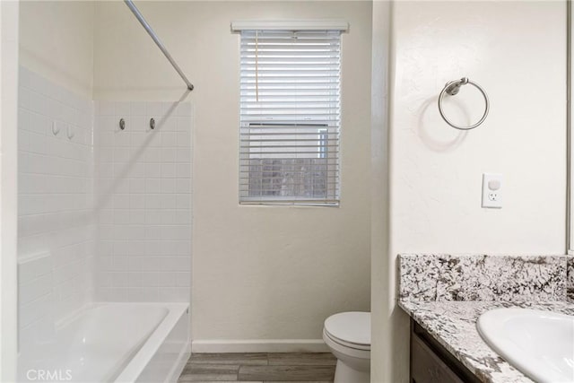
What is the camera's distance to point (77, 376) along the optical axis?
5.39 ft

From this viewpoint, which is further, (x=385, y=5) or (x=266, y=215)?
(x=266, y=215)

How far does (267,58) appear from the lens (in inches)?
81.9

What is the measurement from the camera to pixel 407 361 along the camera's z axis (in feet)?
3.08

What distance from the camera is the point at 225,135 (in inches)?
80.7

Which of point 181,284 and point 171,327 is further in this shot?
point 181,284

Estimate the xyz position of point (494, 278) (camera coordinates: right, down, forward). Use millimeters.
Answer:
(658, 276, 916)

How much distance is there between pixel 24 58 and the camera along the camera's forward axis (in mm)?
1473

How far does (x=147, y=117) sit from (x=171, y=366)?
1602mm

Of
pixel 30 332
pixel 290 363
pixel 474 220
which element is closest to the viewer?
pixel 474 220

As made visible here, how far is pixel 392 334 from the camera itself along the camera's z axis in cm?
93

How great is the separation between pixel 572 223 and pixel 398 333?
674 mm

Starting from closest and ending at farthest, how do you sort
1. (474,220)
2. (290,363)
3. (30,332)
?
(474,220) → (30,332) → (290,363)

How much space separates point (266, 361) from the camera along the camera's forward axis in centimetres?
192

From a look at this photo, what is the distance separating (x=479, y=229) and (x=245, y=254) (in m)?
1.48

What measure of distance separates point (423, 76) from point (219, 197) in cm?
151

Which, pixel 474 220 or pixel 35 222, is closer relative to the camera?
pixel 474 220

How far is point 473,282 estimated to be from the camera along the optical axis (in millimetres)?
912

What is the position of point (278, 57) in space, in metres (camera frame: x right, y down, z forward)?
(-0.06, -0.97, 2.09)

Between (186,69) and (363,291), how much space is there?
2.02 meters

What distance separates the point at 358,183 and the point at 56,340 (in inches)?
81.0

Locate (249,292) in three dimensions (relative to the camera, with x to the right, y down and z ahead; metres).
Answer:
(-0.27, 0.72, 2.06)

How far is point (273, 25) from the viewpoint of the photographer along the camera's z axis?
2018 mm
